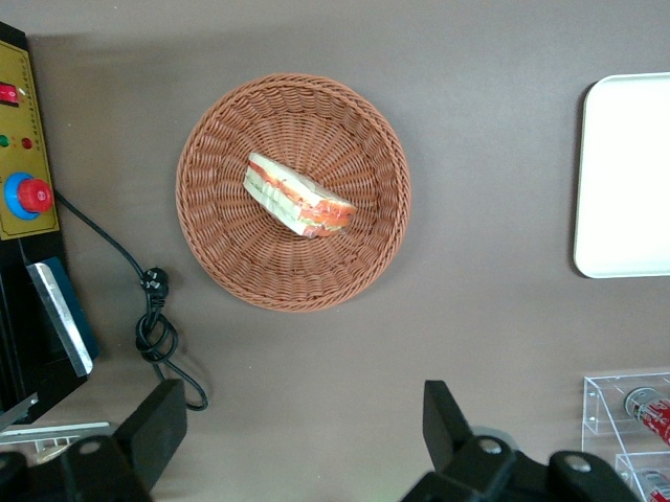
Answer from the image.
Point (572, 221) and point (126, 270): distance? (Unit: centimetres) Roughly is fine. The straight-line distance between point (572, 221) and point (126, 270) is 63 centimetres.
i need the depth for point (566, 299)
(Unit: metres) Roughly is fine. In camera coordinates, point (566, 299) has a depth of 0.58 metres.
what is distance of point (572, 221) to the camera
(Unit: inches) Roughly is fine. The distance between the lens and point (572, 221) is 22 inches.
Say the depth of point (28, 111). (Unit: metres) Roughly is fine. In this image, the depth of point (28, 111) is roughly 0.51 metres.
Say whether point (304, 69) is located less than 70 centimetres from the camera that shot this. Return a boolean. True
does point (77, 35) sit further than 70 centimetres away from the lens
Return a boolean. False
